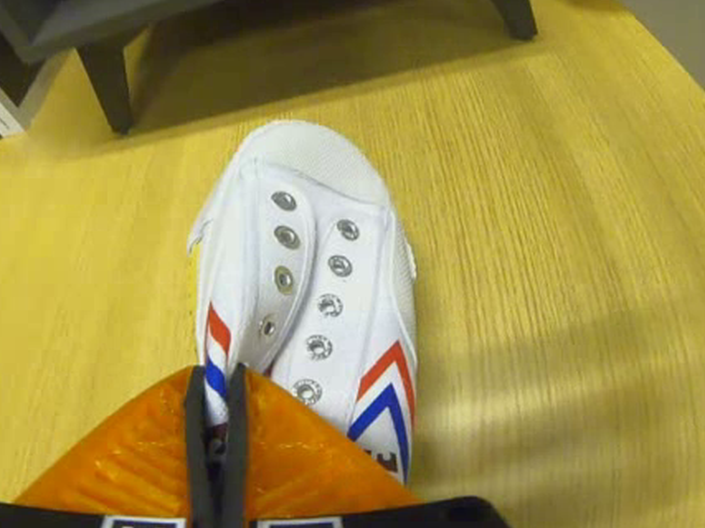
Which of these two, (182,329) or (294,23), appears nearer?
(182,329)

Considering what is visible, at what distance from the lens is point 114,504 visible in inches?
3.34

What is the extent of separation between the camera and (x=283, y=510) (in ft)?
0.299

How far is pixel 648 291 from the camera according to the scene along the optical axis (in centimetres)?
23.3

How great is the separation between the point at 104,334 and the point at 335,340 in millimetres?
183

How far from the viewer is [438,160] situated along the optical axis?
29.6cm

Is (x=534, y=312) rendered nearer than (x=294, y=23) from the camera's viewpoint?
Yes

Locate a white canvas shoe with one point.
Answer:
[314,269]

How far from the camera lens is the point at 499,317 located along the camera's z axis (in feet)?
0.812

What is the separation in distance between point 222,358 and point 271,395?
0.017 metres

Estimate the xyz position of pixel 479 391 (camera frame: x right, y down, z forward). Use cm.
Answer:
(5.8, 6.7, 23.4)

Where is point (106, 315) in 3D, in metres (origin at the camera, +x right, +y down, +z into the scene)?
(-0.138, 0.039, 0.289)

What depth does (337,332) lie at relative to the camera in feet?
0.523

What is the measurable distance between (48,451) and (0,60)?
37.0cm

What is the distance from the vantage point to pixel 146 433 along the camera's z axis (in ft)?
0.366

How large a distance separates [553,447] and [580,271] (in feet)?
0.309

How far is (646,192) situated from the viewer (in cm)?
25.5

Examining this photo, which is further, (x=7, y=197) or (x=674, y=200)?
(x=7, y=197)
